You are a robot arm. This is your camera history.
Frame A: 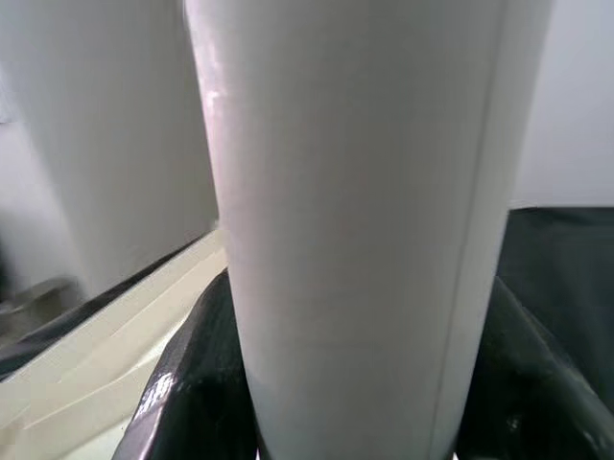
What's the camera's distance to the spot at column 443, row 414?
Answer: 5.8 centimeters.
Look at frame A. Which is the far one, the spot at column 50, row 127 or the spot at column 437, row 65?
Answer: The spot at column 50, row 127.
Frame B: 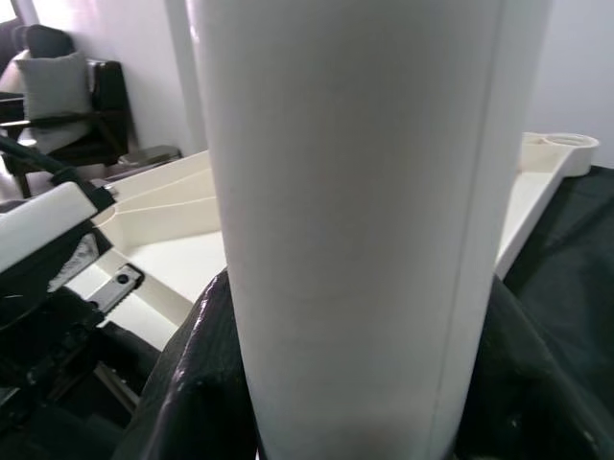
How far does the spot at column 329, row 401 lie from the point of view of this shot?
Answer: 5.5 centimeters.
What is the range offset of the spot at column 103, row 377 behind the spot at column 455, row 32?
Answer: 13.1 centimeters.
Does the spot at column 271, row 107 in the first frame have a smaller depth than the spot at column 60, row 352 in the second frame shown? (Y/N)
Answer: Y.
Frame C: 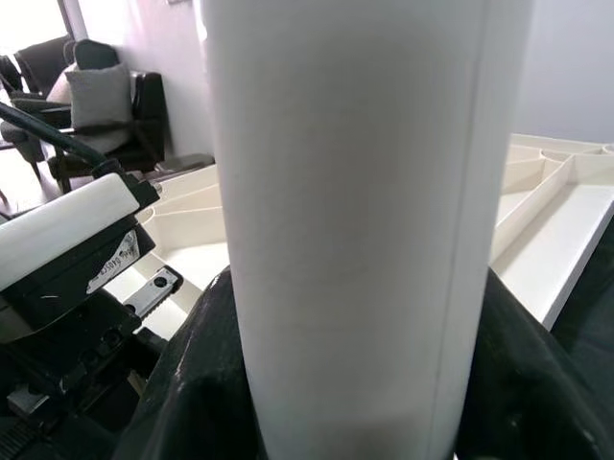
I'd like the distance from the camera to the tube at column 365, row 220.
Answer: 5.2 centimeters.
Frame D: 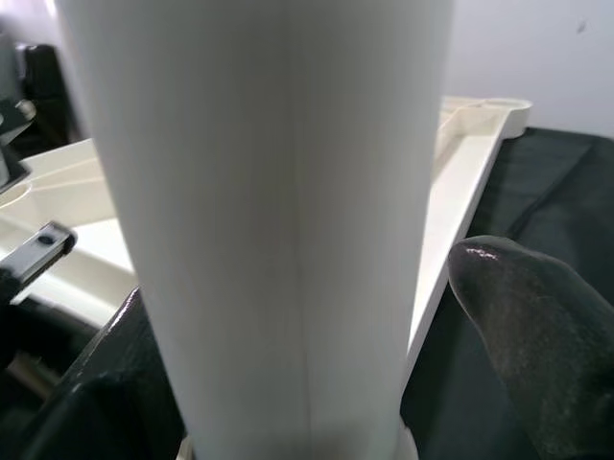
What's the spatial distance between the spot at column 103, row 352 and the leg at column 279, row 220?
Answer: 3.6 centimeters.
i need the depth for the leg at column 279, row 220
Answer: 5.8 centimeters.
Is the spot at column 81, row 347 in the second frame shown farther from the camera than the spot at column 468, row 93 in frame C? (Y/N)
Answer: Y.
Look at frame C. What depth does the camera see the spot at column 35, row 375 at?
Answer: 12.4 centimeters.
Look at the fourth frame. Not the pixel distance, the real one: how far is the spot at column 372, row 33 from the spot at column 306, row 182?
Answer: 2.1 centimeters.
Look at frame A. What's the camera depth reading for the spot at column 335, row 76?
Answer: 4.8 centimeters.
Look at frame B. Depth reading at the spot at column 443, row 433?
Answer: 5.8 centimeters.
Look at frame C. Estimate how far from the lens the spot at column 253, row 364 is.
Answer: 5.7 centimeters.
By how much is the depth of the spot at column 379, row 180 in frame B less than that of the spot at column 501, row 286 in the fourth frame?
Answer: 2.5 centimeters.
